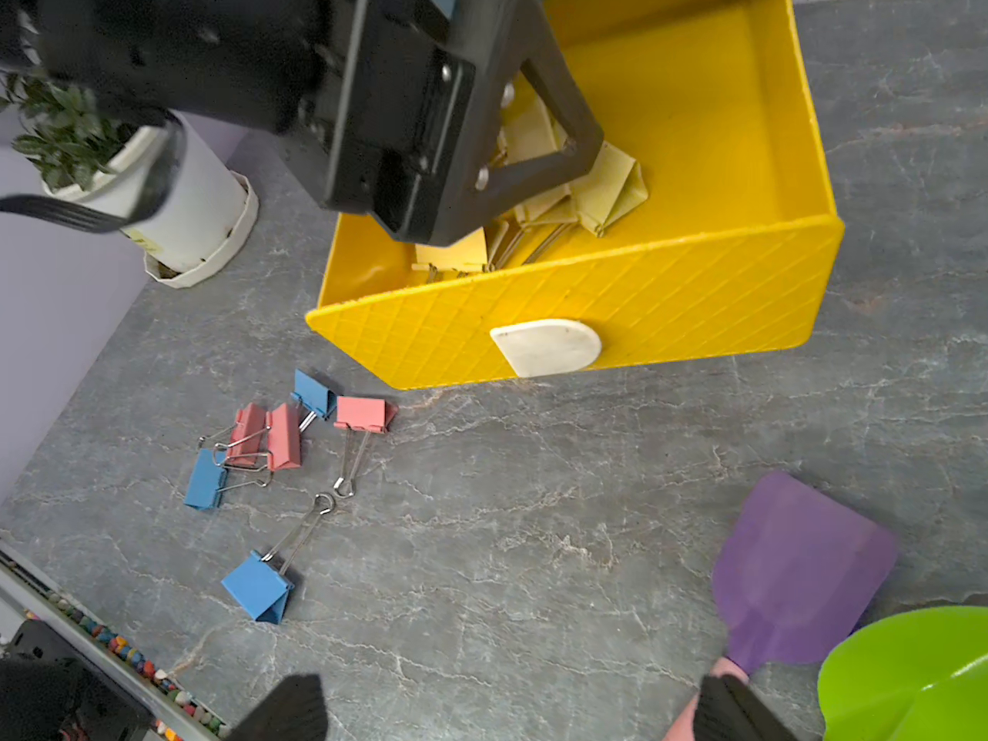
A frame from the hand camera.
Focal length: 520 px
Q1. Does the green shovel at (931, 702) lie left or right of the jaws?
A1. right

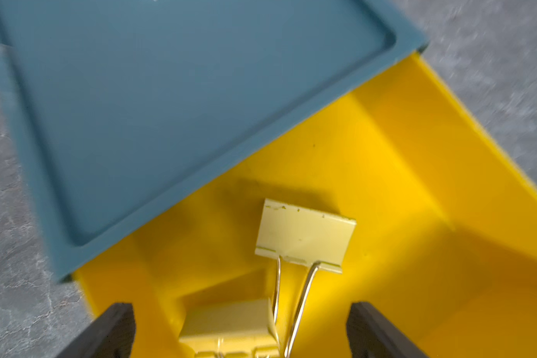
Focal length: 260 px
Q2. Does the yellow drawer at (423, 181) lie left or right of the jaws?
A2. right

